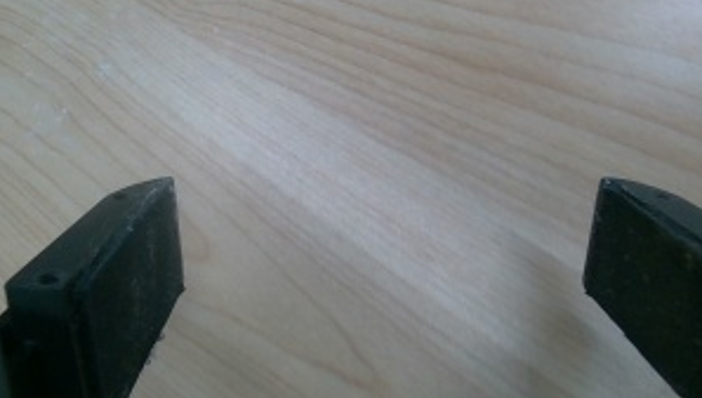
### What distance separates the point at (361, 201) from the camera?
In camera coordinates, the point at (361, 201) has a depth of 0.125 m.

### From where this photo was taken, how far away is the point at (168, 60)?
The camera is separated from the point at (168, 60) by 0.145 m.

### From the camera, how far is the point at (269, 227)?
The camera depth at the point at (269, 227) is 0.124 m.

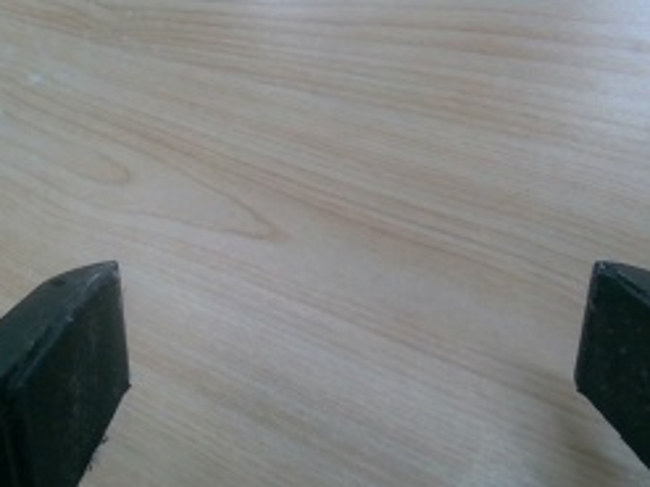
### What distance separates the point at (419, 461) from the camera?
In camera coordinates, the point at (419, 461) has a depth of 0.109 m.

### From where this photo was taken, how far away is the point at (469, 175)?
The camera is separated from the point at (469, 175) by 0.147 m.

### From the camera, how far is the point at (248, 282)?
The camera depth at the point at (248, 282) is 0.136 m.

